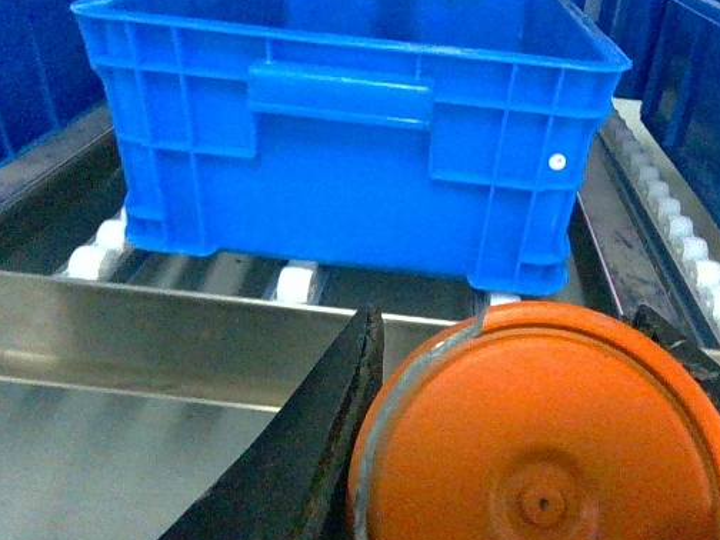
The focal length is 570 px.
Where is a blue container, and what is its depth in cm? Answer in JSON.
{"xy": [322, 103], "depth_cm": 31.6}
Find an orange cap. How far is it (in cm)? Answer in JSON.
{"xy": [545, 432], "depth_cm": 6.3}
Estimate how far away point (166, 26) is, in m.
0.311
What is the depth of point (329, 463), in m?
0.069
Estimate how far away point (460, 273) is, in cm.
39.2
